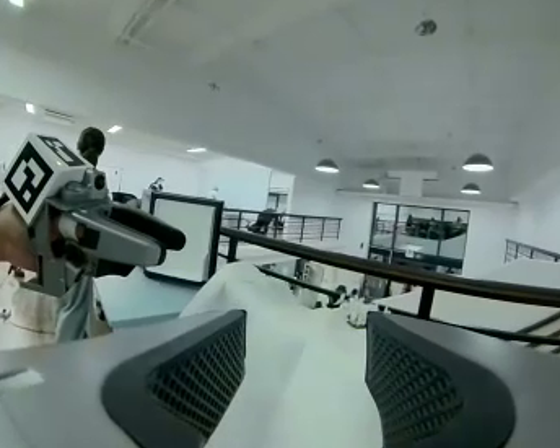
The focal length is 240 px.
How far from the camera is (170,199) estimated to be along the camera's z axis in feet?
4.166

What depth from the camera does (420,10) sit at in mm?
1869

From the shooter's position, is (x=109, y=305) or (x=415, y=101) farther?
(x=415, y=101)

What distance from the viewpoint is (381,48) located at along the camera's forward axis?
270.0 cm

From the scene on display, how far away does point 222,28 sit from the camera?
9.133ft

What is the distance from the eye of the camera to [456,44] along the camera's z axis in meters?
2.188

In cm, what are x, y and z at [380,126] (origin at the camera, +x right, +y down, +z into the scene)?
(226.3, -220.6, 499.7)

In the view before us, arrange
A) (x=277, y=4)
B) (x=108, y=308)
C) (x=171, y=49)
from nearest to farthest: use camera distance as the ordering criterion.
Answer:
1. (x=108, y=308)
2. (x=277, y=4)
3. (x=171, y=49)

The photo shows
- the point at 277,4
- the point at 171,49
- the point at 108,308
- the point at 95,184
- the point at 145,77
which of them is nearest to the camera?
the point at 95,184

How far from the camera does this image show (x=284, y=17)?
2.468m

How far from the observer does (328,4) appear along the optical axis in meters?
2.131

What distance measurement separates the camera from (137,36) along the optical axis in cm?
281.4

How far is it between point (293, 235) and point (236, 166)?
8.565 feet

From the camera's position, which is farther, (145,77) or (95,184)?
(145,77)

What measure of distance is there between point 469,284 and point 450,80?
3.722 metres

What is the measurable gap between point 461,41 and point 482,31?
0.313m

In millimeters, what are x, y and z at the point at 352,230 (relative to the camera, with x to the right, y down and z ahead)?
(2159, 216, 7139)

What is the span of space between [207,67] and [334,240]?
5571 millimetres

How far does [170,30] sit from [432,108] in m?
4.694

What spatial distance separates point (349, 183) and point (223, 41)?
16.330ft

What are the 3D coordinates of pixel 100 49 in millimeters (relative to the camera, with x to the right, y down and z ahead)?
(-3074, -2764, 3018)

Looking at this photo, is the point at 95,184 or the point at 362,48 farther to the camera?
the point at 362,48

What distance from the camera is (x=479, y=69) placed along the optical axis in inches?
96.46
